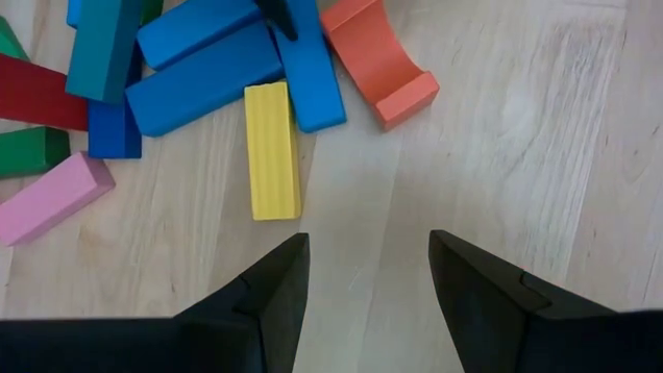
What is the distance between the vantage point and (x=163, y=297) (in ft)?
0.671

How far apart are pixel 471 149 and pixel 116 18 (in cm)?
19.9

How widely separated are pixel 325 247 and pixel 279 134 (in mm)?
66

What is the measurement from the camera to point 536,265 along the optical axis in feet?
0.564

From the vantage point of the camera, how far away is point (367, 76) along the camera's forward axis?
0.168m

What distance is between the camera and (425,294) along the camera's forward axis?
0.181 meters

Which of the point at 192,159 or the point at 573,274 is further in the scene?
the point at 192,159

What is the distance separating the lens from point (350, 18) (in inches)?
6.14

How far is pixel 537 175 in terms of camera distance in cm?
17.2

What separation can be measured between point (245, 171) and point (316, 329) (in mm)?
99

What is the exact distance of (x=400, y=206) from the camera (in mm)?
182

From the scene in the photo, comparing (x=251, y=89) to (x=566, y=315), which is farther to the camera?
(x=251, y=89)

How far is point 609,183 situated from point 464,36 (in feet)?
0.341

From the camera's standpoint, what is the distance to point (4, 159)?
203 millimetres

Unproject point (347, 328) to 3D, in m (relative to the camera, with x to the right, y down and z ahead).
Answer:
(0.009, 0.079, 0.188)

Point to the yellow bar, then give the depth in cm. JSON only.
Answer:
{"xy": [272, 150], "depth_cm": 17.9}

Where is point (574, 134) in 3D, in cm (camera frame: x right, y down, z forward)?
(12.3, -2.6, 16.9)

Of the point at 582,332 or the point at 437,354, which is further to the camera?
the point at 437,354
